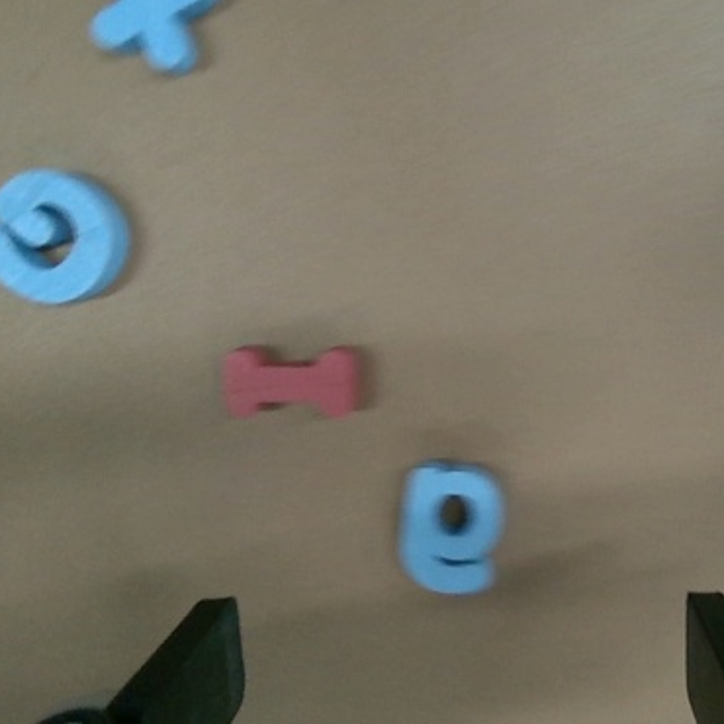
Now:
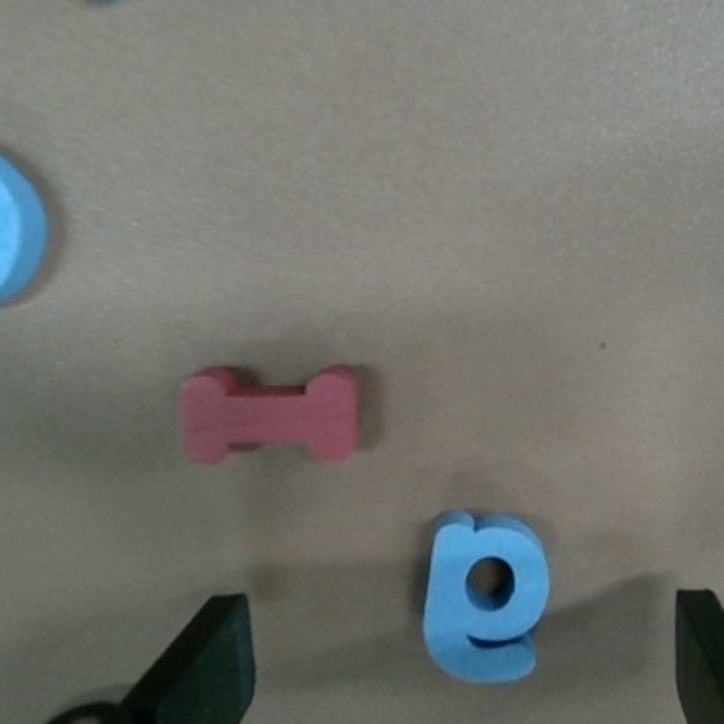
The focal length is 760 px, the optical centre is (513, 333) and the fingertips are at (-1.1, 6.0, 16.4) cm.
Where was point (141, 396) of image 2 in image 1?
[193, 366]
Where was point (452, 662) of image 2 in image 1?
[423, 575]
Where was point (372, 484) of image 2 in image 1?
[367, 436]
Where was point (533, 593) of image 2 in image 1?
[490, 524]
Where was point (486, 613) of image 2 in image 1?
[451, 538]
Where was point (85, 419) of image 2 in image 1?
[151, 384]
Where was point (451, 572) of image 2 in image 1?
[423, 505]
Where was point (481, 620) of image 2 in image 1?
[447, 544]
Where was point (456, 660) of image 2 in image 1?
[426, 574]
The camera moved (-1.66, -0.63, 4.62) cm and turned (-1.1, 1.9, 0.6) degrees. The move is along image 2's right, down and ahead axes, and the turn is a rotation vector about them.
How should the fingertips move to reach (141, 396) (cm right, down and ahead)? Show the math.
In image 1: (193, 366)
Lens distortion: small
Corrected for the turn = (193, 366) rotated by (1.1, -1.9, -0.6) degrees = (163, 355)
Disparity in y = 355 − 396 = -41 px
Pixels from centre = 355 − 333 = 22 px
Depth = (focal length × move down − pixels from centre × move ahead) ÷ disparity = (760 × (-0.63) − 22 × 4.62) ÷ (-41) = (-478.8 − 101.64) ÷ (-41) = -580.44 ÷ (-41) = 14.2 cm
Right of the camera = (x − centre x) × depth ÷ focal length = (141 − 513) × 14.2 ÷ 760 = -7.0 cm
Down from the camera = (y − centre y) × depth ÷ focal length = (396 − 333) × 14.2 ÷ 760 = 1.2 cm
Offset = (right, down, depth) − fingertips = (-7.0, 1.2, 14.2) − (-1.1, 6.0, 16.4) = (-5.9, -4.8, -2.2) cm
Between the fingers? no
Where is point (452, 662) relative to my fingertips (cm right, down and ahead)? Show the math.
In image 1: (423, 575)
Lens distortion: small
Corrected for the turn = (423, 575) rotated by (1.1, -1.9, -0.6) degrees = (400, 561)
Disparity in y = 561 − 662 = -101 px
Pixels from centre = 561 − 333 = 228 px
Depth = (focal length × move down − pixels from centre × move ahead) ÷ disparity = (760 × (-0.63) − 228 × 4.62) ÷ (-101) = (-478.8 − 1053.36) ÷ (-101) = -1532.16 ÷ (-101) = 15.2 cm
Right of the camera = (x − centre x) × depth ÷ focal length = (452 − 513) × 15.2 ÷ 760 = -1.2 cm
Down from the camera = (y − centre y) × depth ÷ focal length = (662 − 333) × 15.2 ÷ 760 = 6.6 cm
Offset = (right, down, depth) − fingertips = (-1.2, 6.6, 15.2) − (-1.1, 6.0, 16.4) = (-0.1, 0.6, -1.2) cm
Between the fingers? yes
